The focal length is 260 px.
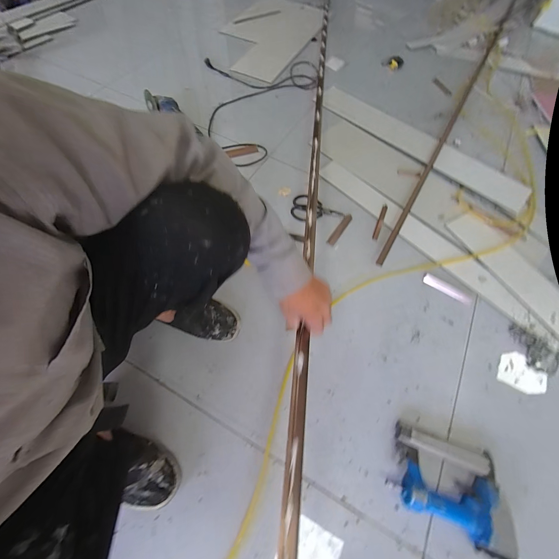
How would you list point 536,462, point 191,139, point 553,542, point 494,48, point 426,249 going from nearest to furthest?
point 191,139 < point 553,542 < point 536,462 < point 426,249 < point 494,48

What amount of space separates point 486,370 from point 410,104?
1.030 metres

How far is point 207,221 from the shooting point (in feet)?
0.854

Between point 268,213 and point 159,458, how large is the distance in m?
0.505

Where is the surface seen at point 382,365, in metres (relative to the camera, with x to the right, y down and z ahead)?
(0.252, 0.210, 0.623)

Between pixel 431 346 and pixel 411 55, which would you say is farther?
pixel 411 55

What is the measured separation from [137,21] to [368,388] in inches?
76.30

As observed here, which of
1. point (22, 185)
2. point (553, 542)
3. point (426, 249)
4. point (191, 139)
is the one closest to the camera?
point (22, 185)

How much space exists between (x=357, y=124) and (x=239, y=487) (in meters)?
1.163

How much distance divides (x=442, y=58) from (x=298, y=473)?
1.629 meters

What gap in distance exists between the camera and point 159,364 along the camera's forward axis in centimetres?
60.2

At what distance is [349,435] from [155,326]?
0.514 meters

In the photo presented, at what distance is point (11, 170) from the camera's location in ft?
0.528

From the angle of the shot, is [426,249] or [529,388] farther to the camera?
[426,249]

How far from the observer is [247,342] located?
64.3 centimetres

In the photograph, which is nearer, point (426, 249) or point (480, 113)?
point (426, 249)

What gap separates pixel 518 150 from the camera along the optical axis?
90.9cm

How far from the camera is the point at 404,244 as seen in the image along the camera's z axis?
0.761m

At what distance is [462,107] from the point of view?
101.8 cm

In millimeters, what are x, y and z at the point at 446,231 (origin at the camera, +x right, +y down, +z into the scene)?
(505, -145, 776)

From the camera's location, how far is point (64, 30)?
3.921ft

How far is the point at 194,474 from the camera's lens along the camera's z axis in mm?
514

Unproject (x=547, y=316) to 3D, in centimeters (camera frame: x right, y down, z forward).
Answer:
(68.1, 9.4, 65.2)
